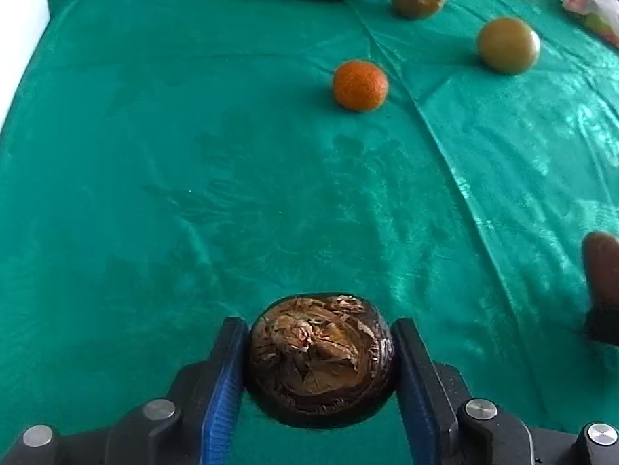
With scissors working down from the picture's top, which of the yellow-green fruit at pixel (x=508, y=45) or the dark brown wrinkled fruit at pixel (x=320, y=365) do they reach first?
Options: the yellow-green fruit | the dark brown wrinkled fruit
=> the yellow-green fruit
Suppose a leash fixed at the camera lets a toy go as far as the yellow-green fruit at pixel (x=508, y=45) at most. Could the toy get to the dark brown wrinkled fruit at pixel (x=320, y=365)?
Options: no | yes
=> yes
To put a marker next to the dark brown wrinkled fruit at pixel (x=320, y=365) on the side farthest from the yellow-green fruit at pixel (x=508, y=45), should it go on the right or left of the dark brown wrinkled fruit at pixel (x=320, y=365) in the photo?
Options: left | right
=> left
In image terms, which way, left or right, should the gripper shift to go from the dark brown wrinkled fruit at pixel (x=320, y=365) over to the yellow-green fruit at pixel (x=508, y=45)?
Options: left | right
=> right
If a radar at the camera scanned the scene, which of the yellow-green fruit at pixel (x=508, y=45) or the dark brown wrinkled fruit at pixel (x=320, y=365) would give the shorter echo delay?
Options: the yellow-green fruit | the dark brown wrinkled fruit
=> the dark brown wrinkled fruit
